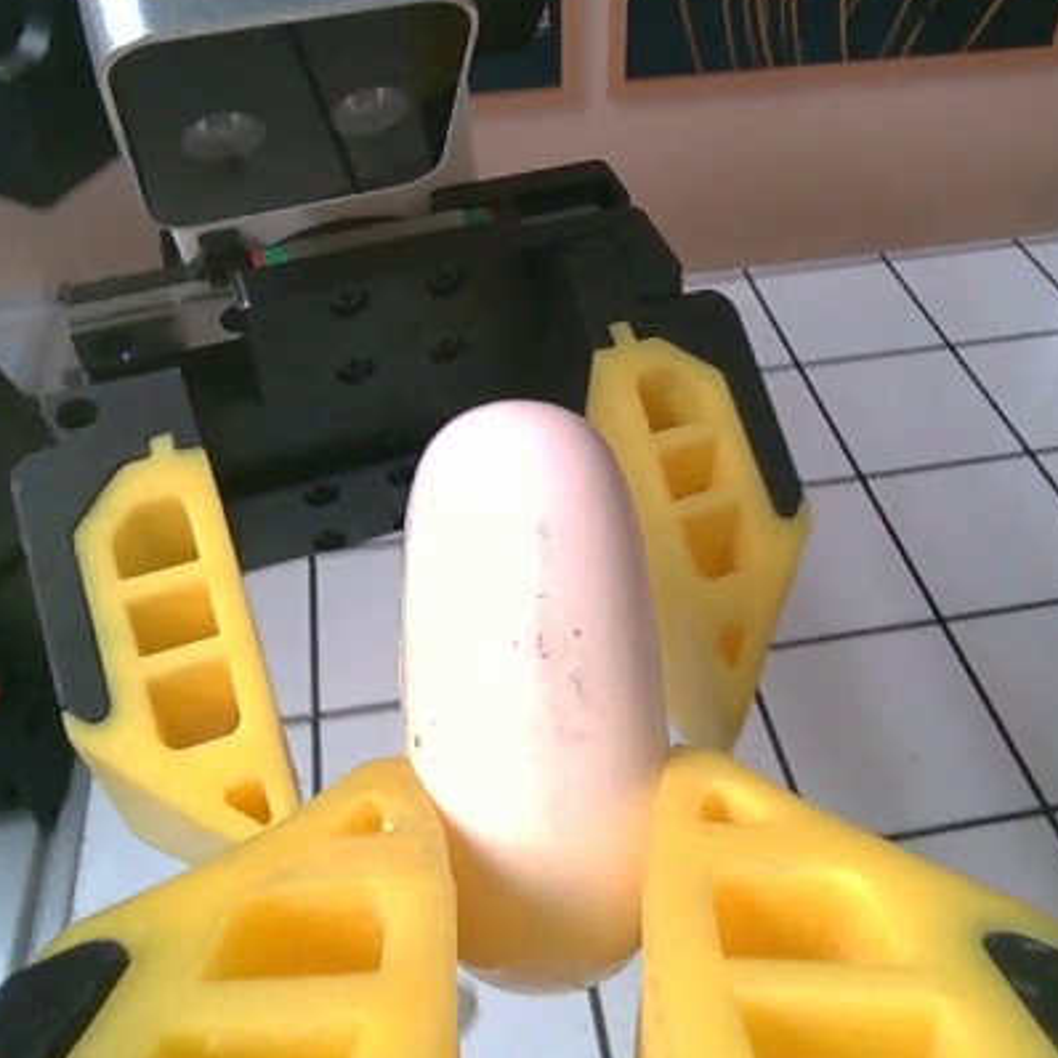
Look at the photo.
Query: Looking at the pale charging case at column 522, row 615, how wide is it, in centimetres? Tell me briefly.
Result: 2.2 centimetres
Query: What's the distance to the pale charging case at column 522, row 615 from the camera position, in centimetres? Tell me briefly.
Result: 8.5 centimetres from the camera.
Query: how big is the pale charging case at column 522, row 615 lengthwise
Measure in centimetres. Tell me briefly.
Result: 5.0 centimetres end to end.
